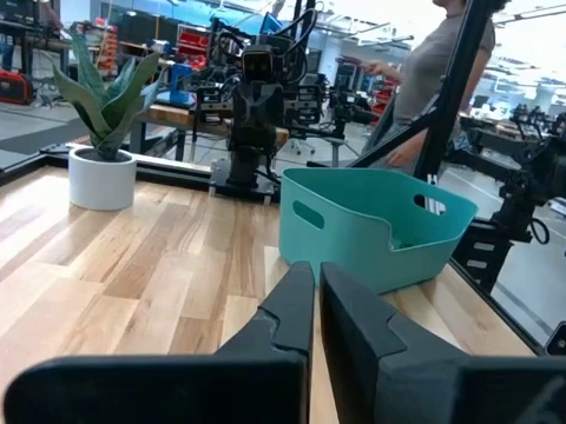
Q: What's the difference between how far the spot at pixel (66, 17) is and how far the spot at pixel (183, 88) is from the camera?
A: 150.5 inches
B: 93.6 inches
A: B
Q: In this picture, how far from the camera is the spot at pixel (390, 216)?
A: 26.5 inches
B: 14.2 inches
A: A
Q: Can you tell me which is farther away, the spot at pixel (534, 199) or the spot at pixel (402, 251)?
A: the spot at pixel (402, 251)
B: the spot at pixel (534, 199)
A: B
Q: Tell me the depth offset from the spot at pixel (274, 337) to the spot at pixel (548, 271).
A: 72.3 inches
B: 184.5 inches
C: 294.6 inches
D: 115.5 inches
A: D
Q: How far are the spot at pixel (183, 88) and the spot at pixel (390, 216) from each other?
A: 143.1 inches
B: 66.0 inches
A: B
